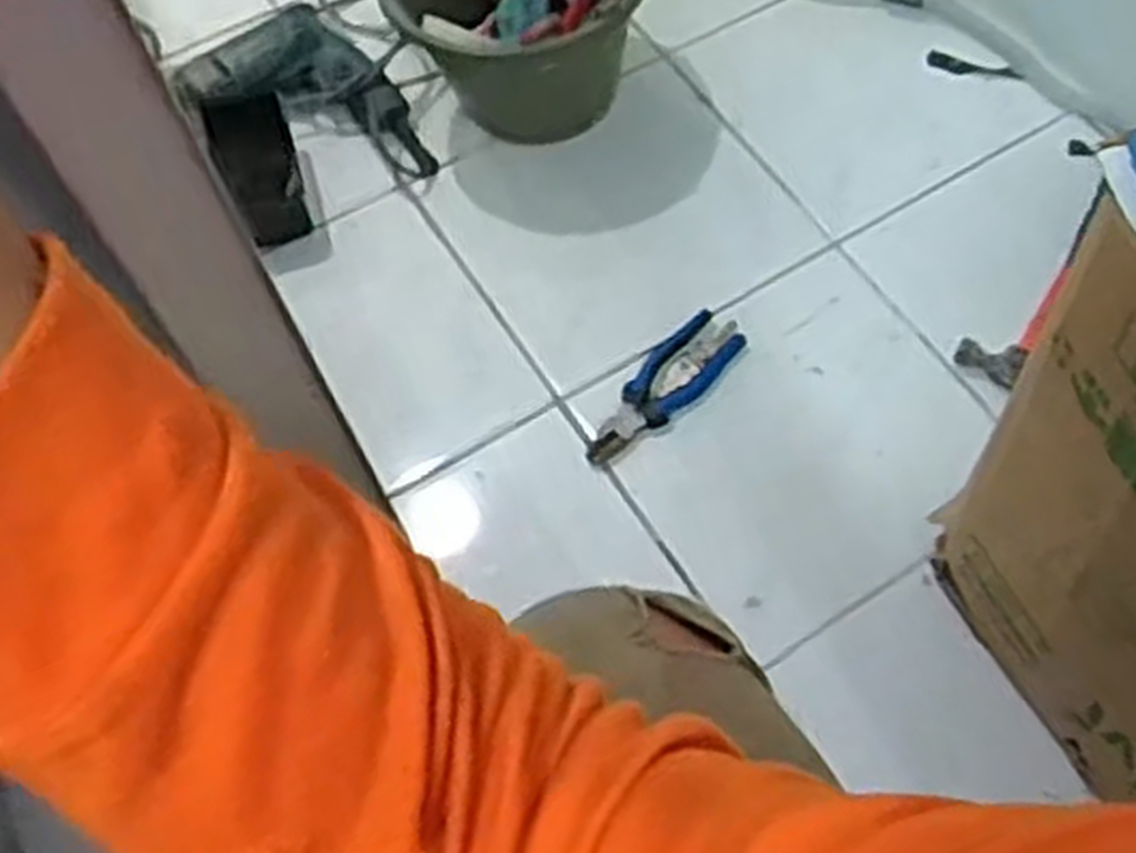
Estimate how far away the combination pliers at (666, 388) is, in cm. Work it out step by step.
Opposite edges: (585, 457), (745, 334)
Physical size across the view ≈ 17.5 cm
Size in the image = √((745 − 585)² + (457 − 334)²) = 202 px
Focal length ≈ 1300 px
Depth = focal length × physical size ÷ size in the image = 1300 × 17.5 ÷ 202 = 112.6 cm
